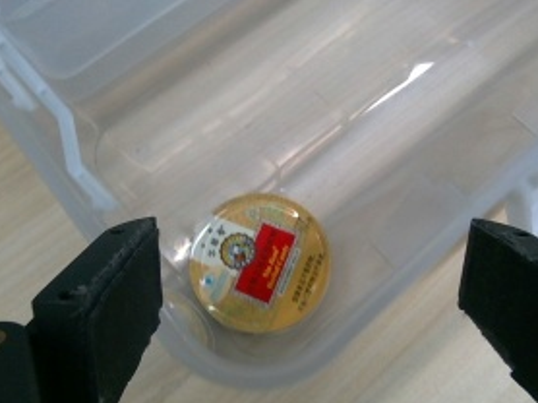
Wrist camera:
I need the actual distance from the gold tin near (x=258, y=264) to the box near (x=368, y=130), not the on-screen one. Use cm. 11.1 centimetres
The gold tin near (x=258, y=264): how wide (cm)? 6.8 centimetres
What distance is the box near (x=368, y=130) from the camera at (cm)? 25.4 centimetres
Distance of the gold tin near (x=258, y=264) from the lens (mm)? 205 millimetres
